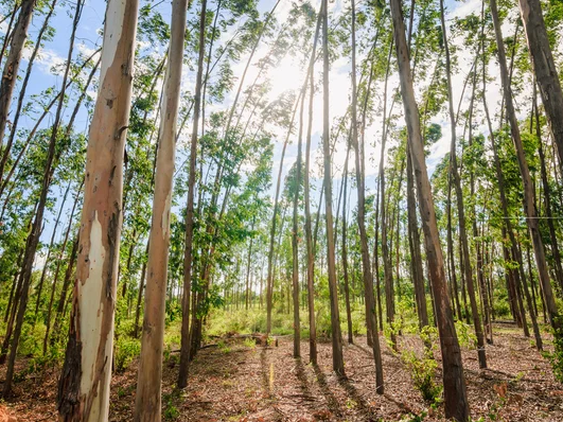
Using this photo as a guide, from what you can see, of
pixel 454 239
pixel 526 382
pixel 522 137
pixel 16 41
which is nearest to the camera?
pixel 16 41

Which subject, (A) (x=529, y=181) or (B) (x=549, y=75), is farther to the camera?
(A) (x=529, y=181)

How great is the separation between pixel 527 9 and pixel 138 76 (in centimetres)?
884

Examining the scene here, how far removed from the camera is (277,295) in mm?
26790

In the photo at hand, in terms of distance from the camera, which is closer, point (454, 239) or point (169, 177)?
point (169, 177)

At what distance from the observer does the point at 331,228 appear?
6927 millimetres

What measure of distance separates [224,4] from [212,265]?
8.19 meters

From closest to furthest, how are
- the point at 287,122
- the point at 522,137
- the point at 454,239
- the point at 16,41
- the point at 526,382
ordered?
1. the point at 16,41
2. the point at 526,382
3. the point at 522,137
4. the point at 287,122
5. the point at 454,239

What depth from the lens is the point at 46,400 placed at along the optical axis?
6131mm

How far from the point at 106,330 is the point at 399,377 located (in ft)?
23.4

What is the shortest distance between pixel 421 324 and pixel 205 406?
582cm

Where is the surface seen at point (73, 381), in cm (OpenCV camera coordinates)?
(-122, 100, 165)

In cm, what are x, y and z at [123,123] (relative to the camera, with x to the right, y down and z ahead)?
(-117, -65, 209)

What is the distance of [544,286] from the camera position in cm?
585

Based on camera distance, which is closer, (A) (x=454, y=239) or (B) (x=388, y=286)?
(B) (x=388, y=286)

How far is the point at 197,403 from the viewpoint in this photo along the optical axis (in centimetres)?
565

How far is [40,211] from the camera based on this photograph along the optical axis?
6478mm

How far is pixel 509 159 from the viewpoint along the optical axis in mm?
9963

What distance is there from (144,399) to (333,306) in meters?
4.99

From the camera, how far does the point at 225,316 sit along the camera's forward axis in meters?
19.3

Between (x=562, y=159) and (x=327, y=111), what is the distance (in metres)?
5.37

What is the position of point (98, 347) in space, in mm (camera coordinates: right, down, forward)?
(-1137, 844, 1745)

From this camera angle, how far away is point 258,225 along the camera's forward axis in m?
21.5
